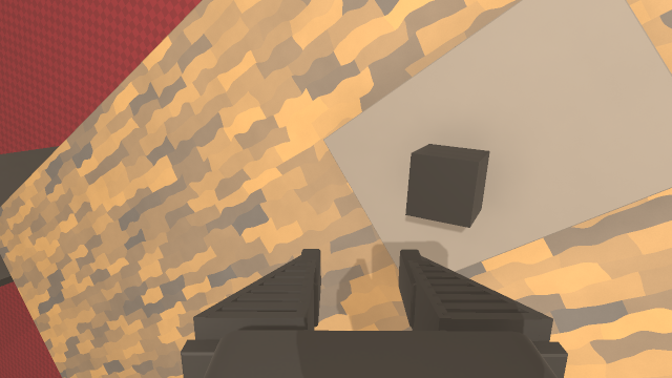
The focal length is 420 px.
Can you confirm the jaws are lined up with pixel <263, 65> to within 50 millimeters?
no
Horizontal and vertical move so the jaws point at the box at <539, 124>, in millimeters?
right by 133 millimeters, up by 39 millimeters
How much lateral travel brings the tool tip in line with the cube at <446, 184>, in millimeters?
right by 66 millimeters
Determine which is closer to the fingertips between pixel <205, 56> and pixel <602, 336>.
pixel <602, 336>
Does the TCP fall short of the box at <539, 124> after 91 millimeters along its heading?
yes
